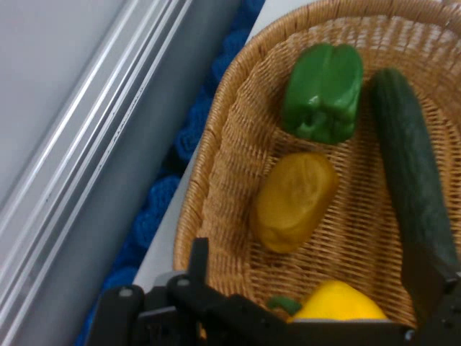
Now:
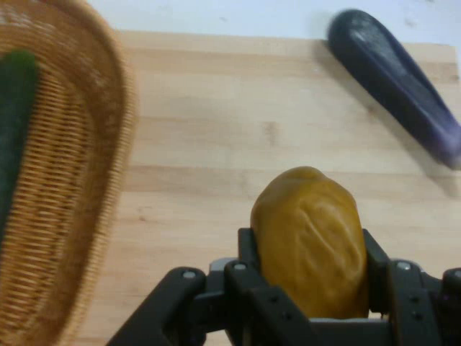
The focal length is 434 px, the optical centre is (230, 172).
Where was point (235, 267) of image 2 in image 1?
on the gripper
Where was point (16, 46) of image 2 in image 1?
[382, 65]
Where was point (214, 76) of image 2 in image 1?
out of view
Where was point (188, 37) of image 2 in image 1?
out of view
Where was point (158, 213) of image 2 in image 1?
out of view
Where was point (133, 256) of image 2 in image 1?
out of view
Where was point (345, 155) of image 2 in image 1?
out of view
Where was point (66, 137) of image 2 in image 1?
[440, 147]
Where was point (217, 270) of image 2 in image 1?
on the gripper
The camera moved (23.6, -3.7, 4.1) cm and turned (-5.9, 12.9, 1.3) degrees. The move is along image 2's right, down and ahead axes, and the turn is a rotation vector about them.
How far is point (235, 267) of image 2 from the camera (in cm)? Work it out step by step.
Same point in image 1: it moves with the camera, so can't triangulate
Depth by eye: about 13.7 cm
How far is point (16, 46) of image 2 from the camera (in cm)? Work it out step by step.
Same point in image 1: (382, 65)
Lens distortion: small
Without the rotation = (382, 65) rotated by (5.9, -12.9, -1.3) degrees = (279, 21)
Parallax in x = 279 - 16 = 263 px
Pixels from centre = 279 - 230 = 49 px
Depth = (focal length * move right - pixels from centre * move ahead) / parallax = (434 * 23.6 - 49 * 4.1) / 263 = (10242.4 - 200.9) / 263 = 10041.5 / 263 = 38.2 cm
